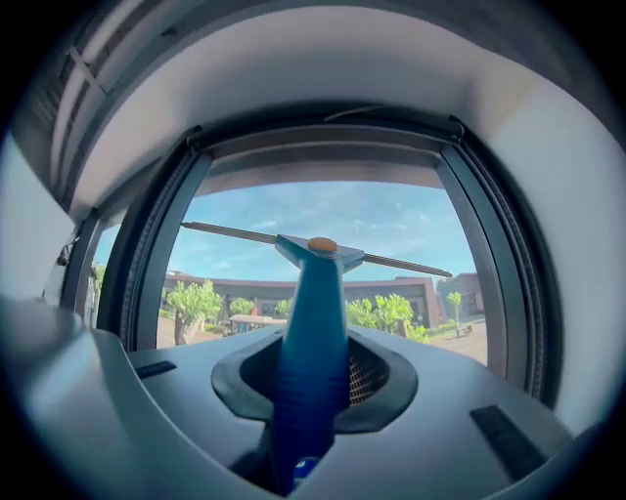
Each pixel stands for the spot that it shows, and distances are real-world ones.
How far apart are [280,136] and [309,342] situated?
0.464 metres

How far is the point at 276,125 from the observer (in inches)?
11.28

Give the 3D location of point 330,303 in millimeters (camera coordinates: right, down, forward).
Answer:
(8, 31, 84)

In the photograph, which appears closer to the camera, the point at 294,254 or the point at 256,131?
the point at 294,254

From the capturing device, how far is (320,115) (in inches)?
10.89

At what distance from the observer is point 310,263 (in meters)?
0.104

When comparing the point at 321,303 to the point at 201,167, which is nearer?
the point at 321,303

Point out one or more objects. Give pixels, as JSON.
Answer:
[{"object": "blade", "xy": [235, 231]}]

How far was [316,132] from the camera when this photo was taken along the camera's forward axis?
13.04 inches

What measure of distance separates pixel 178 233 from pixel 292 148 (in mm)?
411

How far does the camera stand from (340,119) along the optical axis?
27.4 cm

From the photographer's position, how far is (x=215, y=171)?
15.96 inches

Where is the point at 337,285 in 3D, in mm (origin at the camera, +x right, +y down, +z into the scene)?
(14, 23, 94)

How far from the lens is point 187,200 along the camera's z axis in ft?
1.034

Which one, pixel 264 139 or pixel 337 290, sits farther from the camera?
pixel 264 139

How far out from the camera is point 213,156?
382mm

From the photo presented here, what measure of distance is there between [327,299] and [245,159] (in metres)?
0.516

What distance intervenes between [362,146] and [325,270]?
1.507 ft
